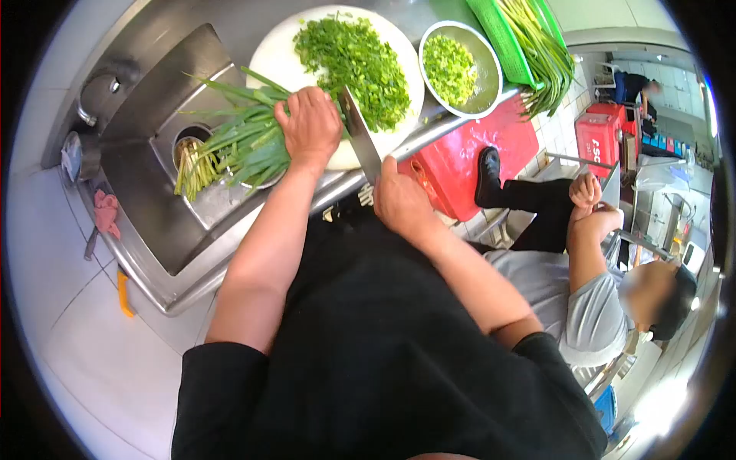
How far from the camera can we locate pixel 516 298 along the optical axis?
0.290 m

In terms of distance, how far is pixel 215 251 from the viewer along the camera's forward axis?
50.7 centimetres

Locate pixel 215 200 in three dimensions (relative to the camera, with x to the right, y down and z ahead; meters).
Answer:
(-0.607, -0.067, 0.795)

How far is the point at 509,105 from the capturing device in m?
0.915

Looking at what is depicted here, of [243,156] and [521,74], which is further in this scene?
[521,74]

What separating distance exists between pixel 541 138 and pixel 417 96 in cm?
214.1

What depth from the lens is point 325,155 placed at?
396mm

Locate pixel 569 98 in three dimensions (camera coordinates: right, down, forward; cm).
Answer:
(233.8, -138.3, 173.0)

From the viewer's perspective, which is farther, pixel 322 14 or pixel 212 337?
pixel 322 14

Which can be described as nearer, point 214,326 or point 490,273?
point 214,326

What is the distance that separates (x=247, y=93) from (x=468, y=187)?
899mm

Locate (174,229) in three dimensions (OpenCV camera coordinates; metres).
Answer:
(-0.711, 0.044, 0.649)

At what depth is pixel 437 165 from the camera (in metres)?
0.879

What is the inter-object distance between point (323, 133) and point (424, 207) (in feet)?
0.680

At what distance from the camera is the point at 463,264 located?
328 millimetres

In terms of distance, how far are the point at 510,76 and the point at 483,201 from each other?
548 mm

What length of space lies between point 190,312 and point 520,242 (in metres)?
1.124

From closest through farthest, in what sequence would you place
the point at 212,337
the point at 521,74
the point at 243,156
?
1. the point at 212,337
2. the point at 243,156
3. the point at 521,74

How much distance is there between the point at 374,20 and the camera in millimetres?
370

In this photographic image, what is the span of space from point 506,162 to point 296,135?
39.33 inches

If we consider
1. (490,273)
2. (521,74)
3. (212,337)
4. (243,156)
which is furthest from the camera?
(521,74)

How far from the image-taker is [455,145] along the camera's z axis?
0.898m

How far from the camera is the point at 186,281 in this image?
0.510 meters
